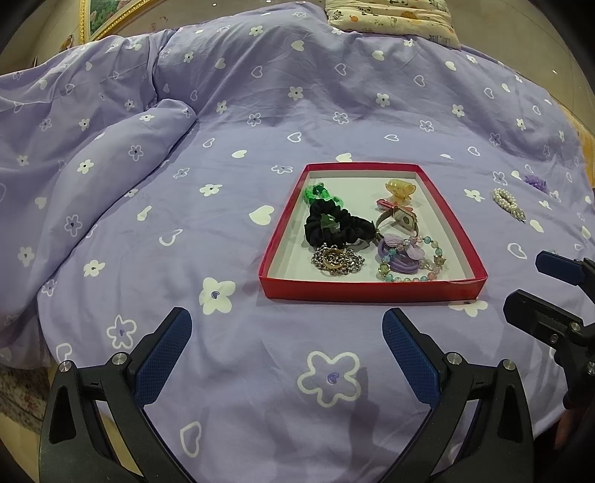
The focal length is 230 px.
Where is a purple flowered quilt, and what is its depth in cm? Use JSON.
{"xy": [137, 205], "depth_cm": 40.3}
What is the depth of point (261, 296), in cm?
21.4
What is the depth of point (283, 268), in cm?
24.0
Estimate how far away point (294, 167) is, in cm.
43.8
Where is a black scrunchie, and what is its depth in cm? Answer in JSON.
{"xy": [354, 229], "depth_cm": 25.6}
